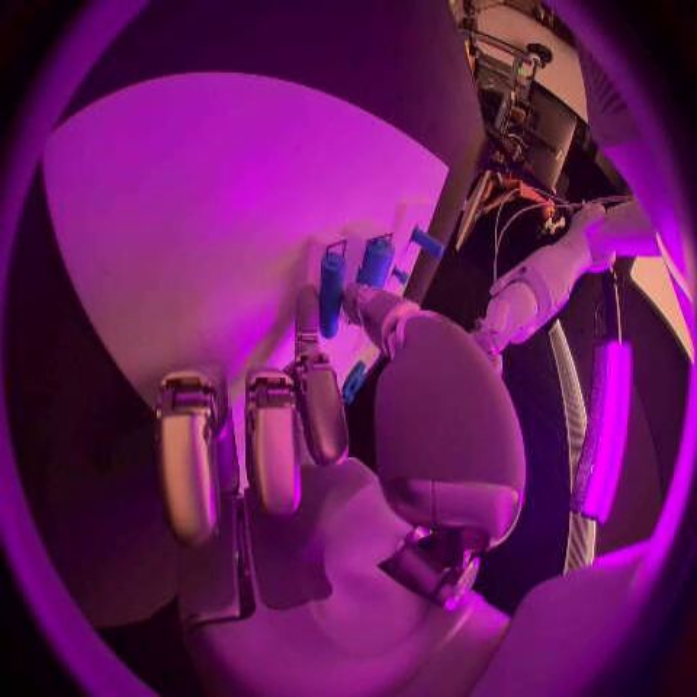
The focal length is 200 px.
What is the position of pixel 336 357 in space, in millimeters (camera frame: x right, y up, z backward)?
(-11, -12, -245)

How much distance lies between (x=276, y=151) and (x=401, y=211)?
0.155m

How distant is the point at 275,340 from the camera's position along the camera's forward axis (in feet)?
0.442

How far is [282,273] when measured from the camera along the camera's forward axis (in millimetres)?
110

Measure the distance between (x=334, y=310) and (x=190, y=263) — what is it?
0.282ft

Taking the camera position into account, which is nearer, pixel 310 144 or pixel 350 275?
pixel 310 144

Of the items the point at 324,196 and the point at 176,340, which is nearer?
the point at 176,340

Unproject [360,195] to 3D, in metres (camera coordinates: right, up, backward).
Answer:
(0.012, 0.088, -0.126)

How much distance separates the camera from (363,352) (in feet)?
1.125

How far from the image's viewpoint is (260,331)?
0.119m

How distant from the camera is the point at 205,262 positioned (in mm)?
69

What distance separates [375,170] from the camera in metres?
0.123

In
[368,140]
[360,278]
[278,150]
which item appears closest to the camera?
[278,150]

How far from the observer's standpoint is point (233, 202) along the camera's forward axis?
6.6 centimetres

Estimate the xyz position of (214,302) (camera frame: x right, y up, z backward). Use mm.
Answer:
(-63, 17, -82)

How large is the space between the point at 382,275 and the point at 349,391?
0.244 metres

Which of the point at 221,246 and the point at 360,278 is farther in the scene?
the point at 360,278

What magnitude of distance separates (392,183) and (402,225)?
0.198 ft

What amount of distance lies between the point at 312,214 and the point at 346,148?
0.039 metres

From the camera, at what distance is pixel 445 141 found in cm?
18.5

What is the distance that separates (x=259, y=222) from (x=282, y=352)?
0.276ft

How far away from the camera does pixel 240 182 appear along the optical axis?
64mm

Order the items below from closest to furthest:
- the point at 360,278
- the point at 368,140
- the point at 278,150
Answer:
the point at 278,150, the point at 368,140, the point at 360,278
